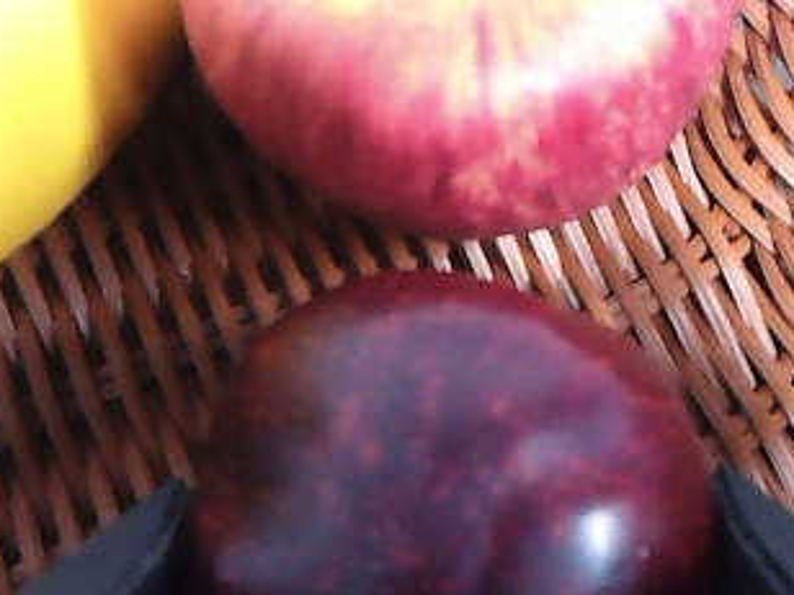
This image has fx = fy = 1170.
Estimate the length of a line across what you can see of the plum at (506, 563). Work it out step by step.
Actual size ~ 4.8 cm
Opposite edges: (185, 548), (715, 573)
Size in the image = sqrt((715 - 185)**2 + (573 - 548)**2) = 531 px
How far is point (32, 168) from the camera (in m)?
0.13
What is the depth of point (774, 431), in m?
0.17
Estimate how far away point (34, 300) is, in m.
0.17
